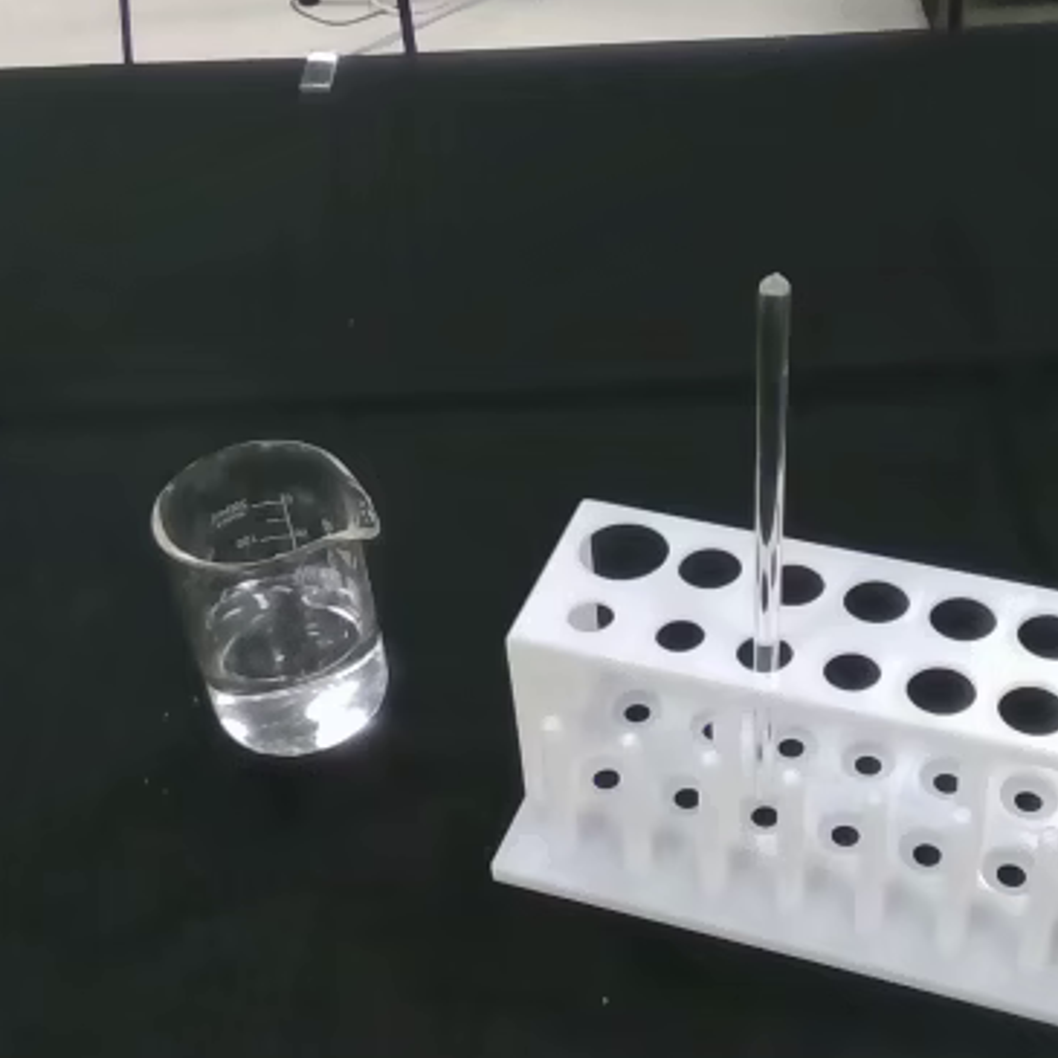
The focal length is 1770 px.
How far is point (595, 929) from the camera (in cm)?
58.7
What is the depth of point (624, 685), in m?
0.57
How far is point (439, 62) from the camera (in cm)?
105.8
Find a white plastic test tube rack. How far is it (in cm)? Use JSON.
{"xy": [978, 815], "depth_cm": 54.1}
